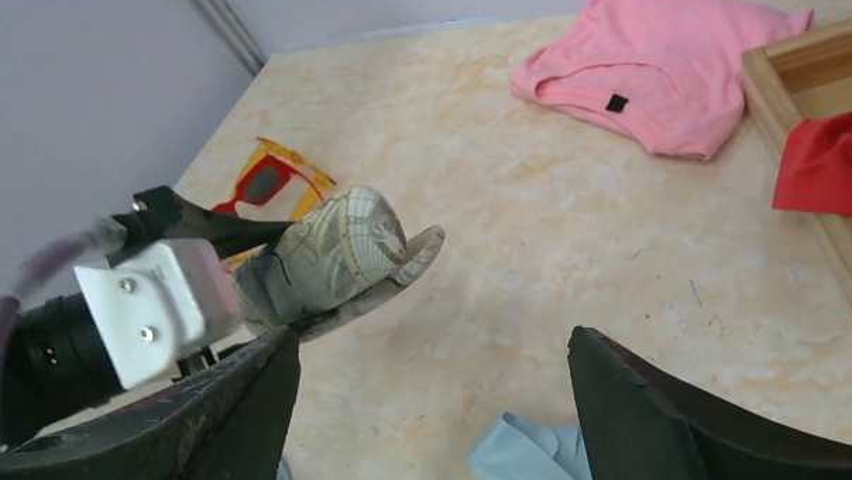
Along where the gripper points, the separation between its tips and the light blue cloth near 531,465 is fifty-one millimetres.
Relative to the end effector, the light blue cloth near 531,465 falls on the right.
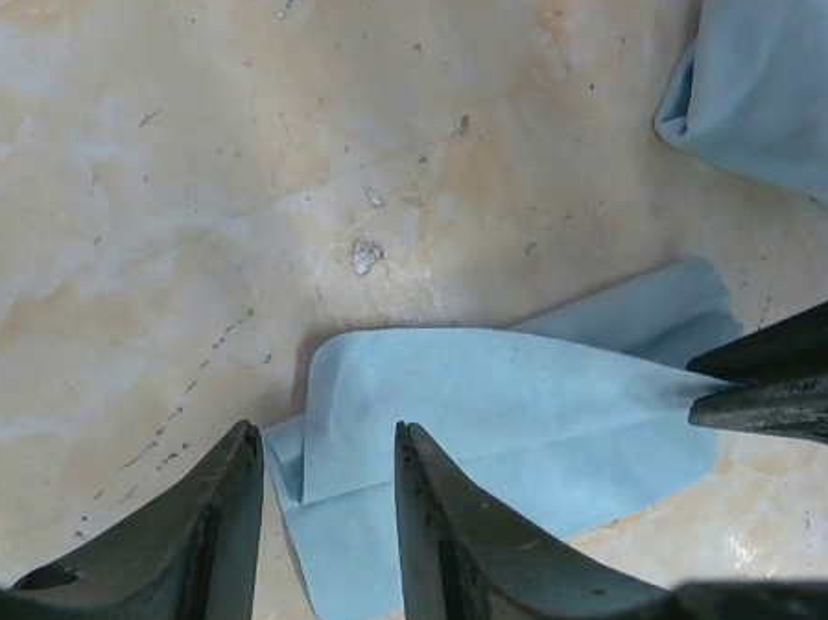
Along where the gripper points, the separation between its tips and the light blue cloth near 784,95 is ninety-six millimetres.
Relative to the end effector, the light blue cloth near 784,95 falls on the right.
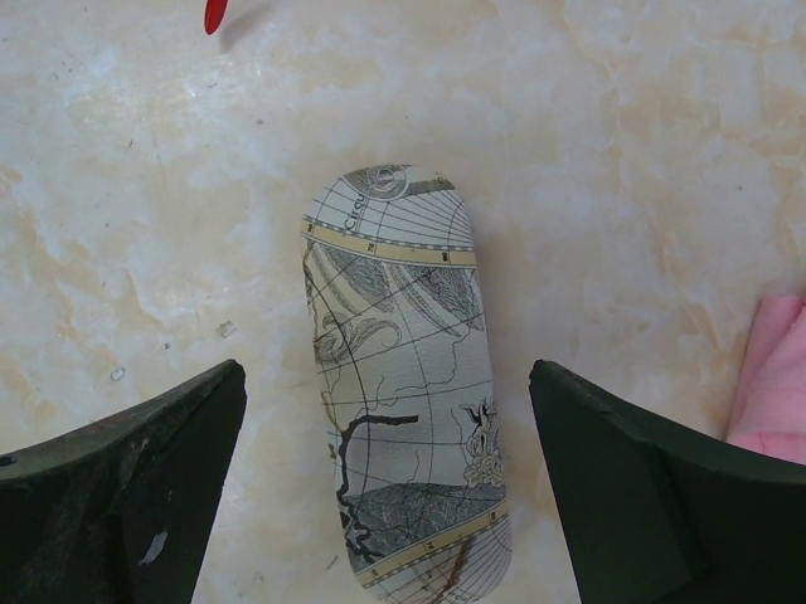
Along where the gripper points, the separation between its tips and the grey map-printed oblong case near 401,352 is eleven millimetres.
